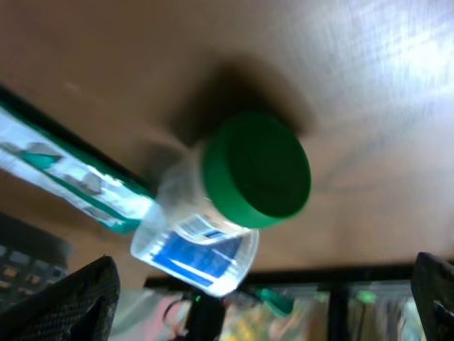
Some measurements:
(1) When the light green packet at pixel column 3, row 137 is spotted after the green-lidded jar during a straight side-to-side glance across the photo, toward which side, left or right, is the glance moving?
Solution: left
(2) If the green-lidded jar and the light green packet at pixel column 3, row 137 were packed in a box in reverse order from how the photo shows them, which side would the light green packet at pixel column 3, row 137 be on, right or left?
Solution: right
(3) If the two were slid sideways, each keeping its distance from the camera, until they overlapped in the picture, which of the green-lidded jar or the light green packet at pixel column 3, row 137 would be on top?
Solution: the green-lidded jar
